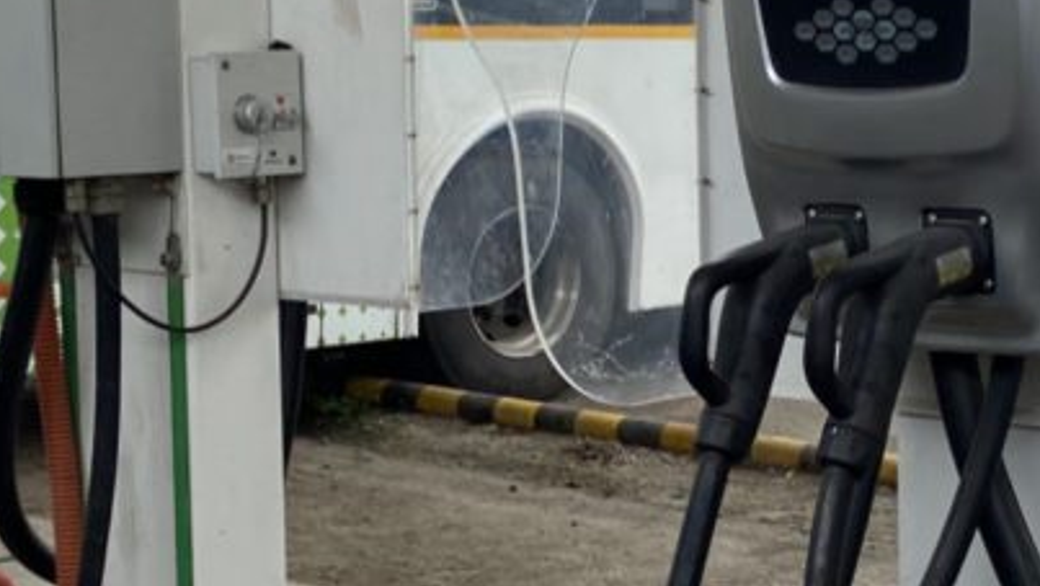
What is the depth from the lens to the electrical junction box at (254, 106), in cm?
385.0
